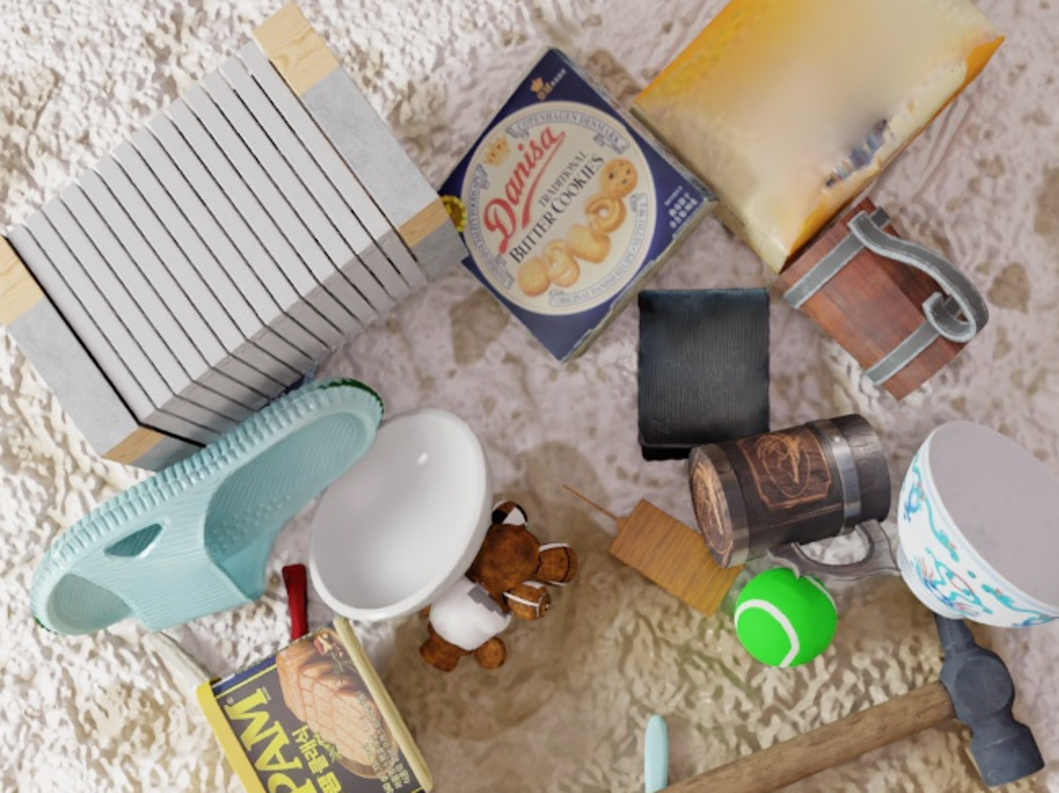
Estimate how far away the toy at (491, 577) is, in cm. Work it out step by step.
Opposite edges: (522, 507), (423, 659)
Actual size across the line of sight ≈ 12.1 cm
Apparent size = √((522 - 423)² + (659 - 507)²) = 181 px
Focal length ≈ 1500 px
Depth = focal length × actual size / apparent size = 1500 × 12.1 / 181 = 100.3 cm
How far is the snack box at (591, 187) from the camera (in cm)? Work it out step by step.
Opposite edges: (638, 119), (485, 287)
Actual size across the line of sight ≈ 14.8 cm
Apparent size = √((638 - 485)² + (287 - 119)²) = 227 px
Depth = focal length × actual size / apparent size = 1500 × 14.8 / 227 = 97.8 cm
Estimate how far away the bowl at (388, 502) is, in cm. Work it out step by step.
Opposite edges: (399, 415), (399, 618)
Actual size across the line of sight ≈ 13.4 cm
Apparent size = 618 - 415 = 203 px
Depth = focal length × actual size / apparent size = 1500 × 13.4 / 203 = 99.0 cm
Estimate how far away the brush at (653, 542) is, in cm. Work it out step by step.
Opposite edges: (564, 485), (728, 592)
Actual size across the line of sight ≈ 13.2 cm
Apparent size = √((728 - 564)² + (592 - 485)²) = 196 px
Depth = focal length × actual size / apparent size = 1500 × 13.2 / 196 = 101.0 cm
